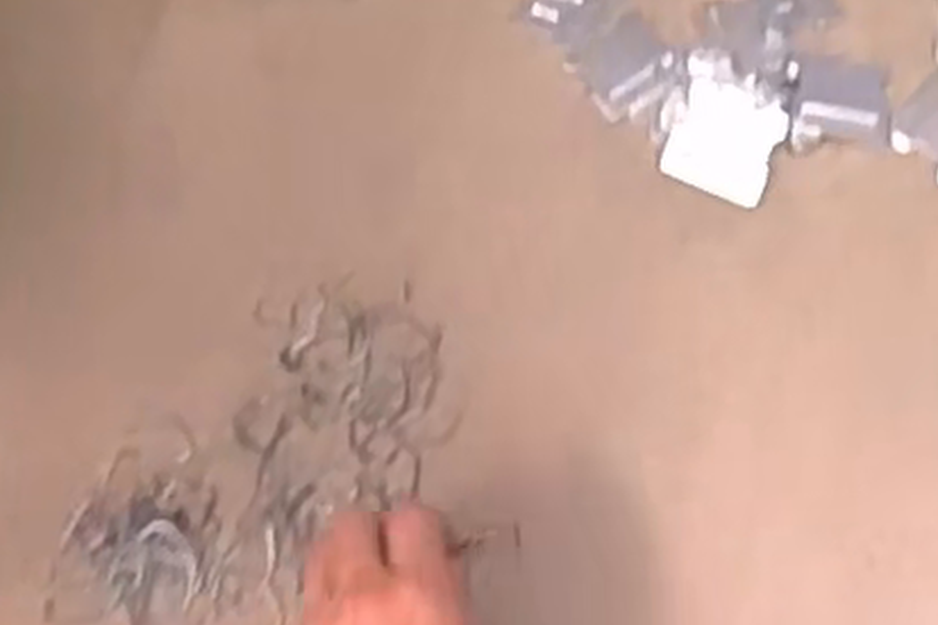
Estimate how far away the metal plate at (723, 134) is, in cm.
68.0
